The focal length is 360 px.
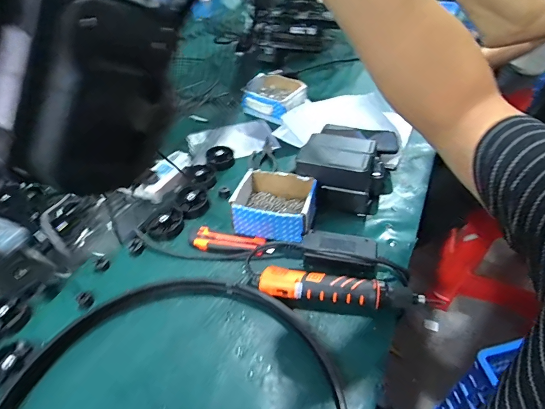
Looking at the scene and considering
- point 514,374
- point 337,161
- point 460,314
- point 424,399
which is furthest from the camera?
point 460,314

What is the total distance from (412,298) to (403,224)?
16.7 centimetres

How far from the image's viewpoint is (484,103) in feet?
1.154

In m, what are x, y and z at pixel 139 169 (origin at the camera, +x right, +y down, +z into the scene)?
(-0.092, -0.024, 0.250)

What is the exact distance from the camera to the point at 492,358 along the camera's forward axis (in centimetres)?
77.8

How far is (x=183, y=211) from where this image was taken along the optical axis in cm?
69.8

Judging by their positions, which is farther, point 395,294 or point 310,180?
point 310,180

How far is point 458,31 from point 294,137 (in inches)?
20.71

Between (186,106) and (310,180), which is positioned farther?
(186,106)

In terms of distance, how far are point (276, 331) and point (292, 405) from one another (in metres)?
0.104

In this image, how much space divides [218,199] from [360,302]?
33.5cm

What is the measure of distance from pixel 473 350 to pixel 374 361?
0.710 m

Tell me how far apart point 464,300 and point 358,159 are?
2.883 feet

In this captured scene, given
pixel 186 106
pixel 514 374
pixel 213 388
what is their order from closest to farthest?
1. pixel 514 374
2. pixel 213 388
3. pixel 186 106

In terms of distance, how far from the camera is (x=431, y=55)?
0.339 meters

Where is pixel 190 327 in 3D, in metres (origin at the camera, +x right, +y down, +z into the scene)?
(-0.122, 0.182, 0.538)

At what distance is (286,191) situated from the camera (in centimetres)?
68.7

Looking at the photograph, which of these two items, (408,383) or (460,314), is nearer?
(408,383)

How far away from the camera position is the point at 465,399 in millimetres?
883

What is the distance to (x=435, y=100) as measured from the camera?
364 mm

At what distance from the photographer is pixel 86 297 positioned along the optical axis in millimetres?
578

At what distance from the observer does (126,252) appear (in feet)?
2.107

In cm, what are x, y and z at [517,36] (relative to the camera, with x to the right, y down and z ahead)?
(37.9, -26.0, 56.0)
